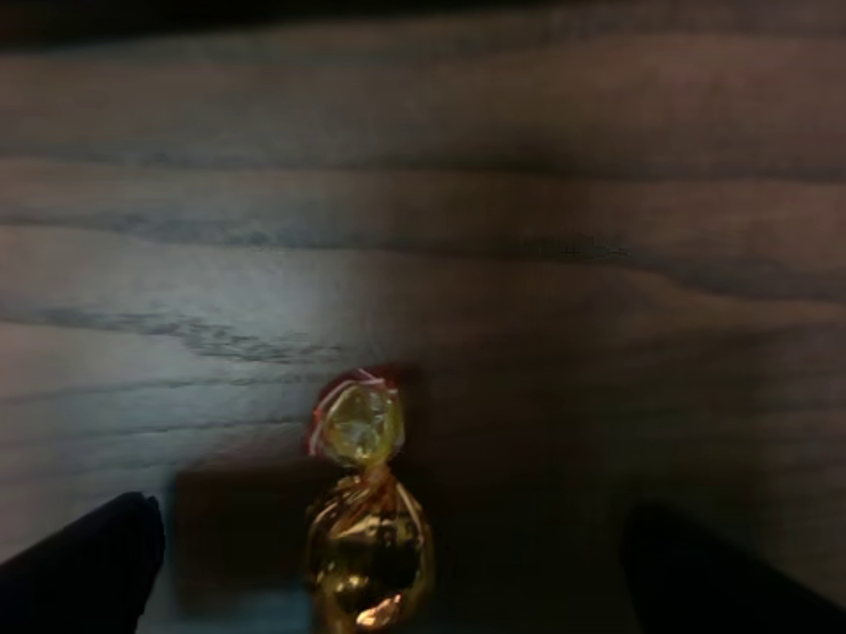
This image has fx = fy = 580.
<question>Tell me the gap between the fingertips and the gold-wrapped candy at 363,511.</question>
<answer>0.8 cm.</answer>
